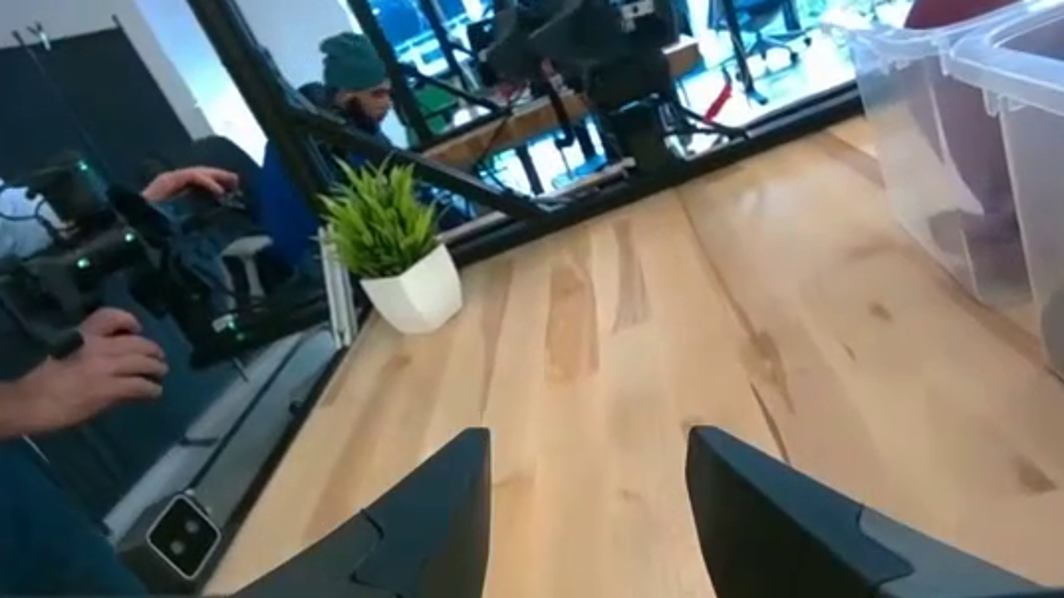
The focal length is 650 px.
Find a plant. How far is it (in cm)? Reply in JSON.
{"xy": [378, 223], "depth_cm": 59.2}
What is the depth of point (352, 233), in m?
0.60
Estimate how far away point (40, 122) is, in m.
2.57
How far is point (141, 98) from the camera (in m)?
3.04
